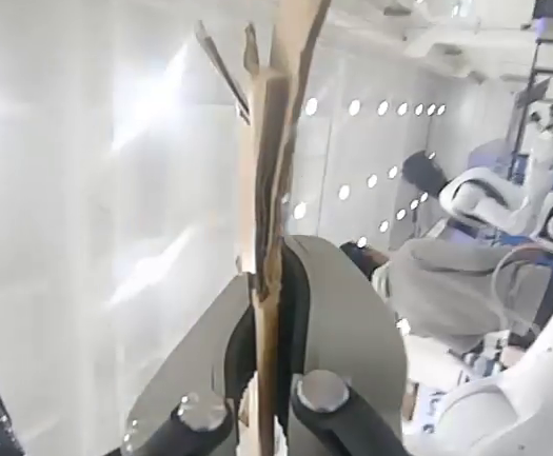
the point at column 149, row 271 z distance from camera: 467.9 cm
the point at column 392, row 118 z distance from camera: 738.2 cm
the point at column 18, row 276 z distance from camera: 377.9 cm
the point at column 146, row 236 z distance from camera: 464.9 cm
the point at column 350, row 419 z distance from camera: 8.0 cm
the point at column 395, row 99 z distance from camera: 735.6 cm
